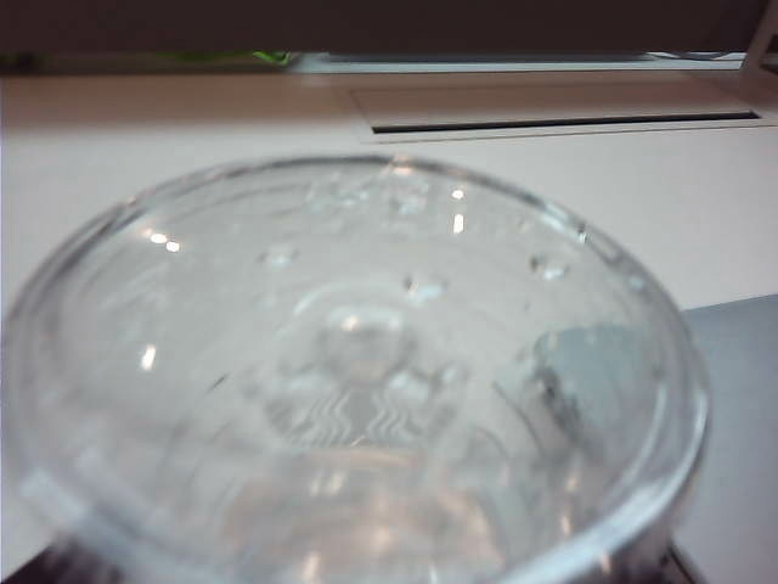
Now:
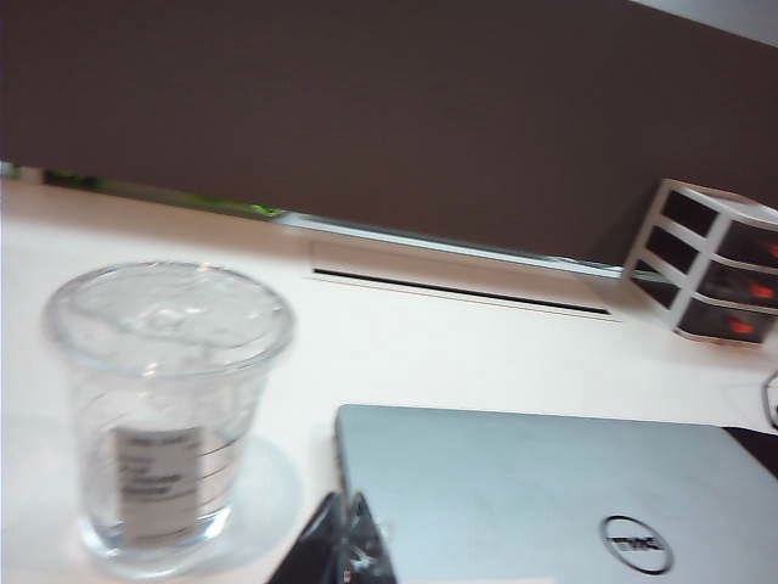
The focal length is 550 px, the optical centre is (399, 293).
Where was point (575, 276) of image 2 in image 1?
[688, 75]
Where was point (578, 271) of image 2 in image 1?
[687, 69]
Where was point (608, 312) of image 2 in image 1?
[756, 114]
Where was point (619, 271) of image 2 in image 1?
[739, 60]
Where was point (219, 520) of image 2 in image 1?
out of view
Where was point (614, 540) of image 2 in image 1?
out of view
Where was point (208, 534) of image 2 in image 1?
out of view
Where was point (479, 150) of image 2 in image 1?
out of view
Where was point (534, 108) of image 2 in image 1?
out of view
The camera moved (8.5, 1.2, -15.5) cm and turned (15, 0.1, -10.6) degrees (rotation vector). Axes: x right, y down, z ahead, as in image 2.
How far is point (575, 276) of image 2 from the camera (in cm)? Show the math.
Match in image 1: (688, 75)
Lens distortion: small
With the camera's turn undone = (688, 75) rotated by (-15, -0.1, 10.6) degrees = (692, 281)
Parallax in x = 692 - 575 = 117 px
Pixels from centre = 692 - 399 = 293 px
Depth = (focal length * move right - pixels from centre * move ahead) / parallax = (550 * 8.5 - 293 * (-15.5)) / 117 = (4675 - (-4541.5)) / 117 = 9216.5 / 117 = 78.8 cm
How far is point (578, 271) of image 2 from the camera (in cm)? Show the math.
Match in image 1: (687, 69)
Lens distortion: small
With the camera's turn undone = (687, 69) rotated by (-15, -0.1, 10.6) degrees = (691, 275)
Parallax in x = 691 - 578 = 113 px
Pixels from centre = 691 - 399 = 292 px
Depth = (focal length * move right - pixels from centre * move ahead) / parallax = (550 * 8.5 - 292 * (-15.5)) / 113 = (4675 - (-4526)) / 113 = 9201 / 113 = 81.4 cm
